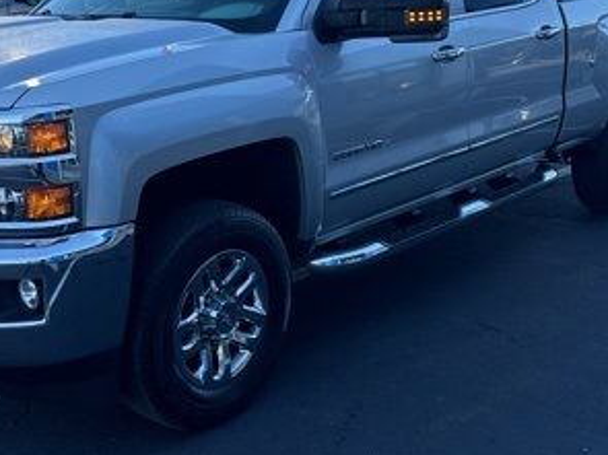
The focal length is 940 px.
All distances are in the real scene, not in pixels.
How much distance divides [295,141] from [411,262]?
7.34 ft

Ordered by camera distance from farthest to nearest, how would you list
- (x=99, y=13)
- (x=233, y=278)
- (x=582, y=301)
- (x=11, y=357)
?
(x=582, y=301)
(x=99, y=13)
(x=233, y=278)
(x=11, y=357)

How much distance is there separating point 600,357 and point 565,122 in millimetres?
1877

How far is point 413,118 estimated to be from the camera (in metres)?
4.46

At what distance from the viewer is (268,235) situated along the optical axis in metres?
3.68

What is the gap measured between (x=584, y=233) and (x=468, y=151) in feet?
6.01

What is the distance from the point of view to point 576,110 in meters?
6.00

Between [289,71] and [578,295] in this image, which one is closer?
[289,71]

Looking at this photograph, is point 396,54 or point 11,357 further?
point 396,54

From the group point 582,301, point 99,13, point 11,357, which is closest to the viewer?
point 11,357

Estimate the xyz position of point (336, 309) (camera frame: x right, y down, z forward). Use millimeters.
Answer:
(167, 426, 5036)

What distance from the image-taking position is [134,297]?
3.30 meters

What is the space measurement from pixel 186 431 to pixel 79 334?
771mm

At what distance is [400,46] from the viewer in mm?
4305

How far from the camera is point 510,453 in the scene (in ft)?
11.9

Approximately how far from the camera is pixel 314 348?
452 centimetres

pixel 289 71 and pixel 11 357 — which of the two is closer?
pixel 11 357

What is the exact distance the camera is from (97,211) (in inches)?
119

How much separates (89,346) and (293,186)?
118 cm

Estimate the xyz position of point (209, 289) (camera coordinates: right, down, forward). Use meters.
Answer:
(-0.36, 0.23, 3.58)

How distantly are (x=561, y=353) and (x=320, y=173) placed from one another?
4.91ft

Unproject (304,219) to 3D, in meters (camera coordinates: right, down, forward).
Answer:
(0.00, -0.04, 3.95)

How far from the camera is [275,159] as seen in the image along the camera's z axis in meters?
3.83
